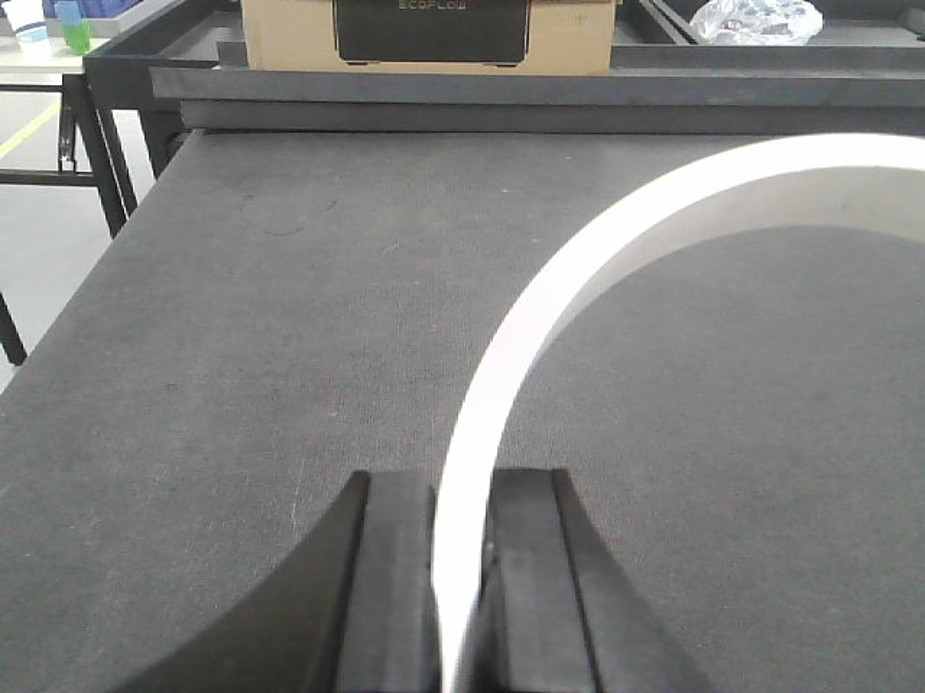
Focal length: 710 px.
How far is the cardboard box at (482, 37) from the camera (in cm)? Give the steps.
Physical size: about 46.2 cm
Endpoints: (246, 37), (612, 37)
Apparent size = 612 - 246 = 366 px
Distance from the camera = focal length * physical size / apparent size = 710 * 46.2 / 366 = 89.6 cm
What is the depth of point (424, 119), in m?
0.947
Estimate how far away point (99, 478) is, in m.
0.465
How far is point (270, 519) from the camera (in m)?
0.438
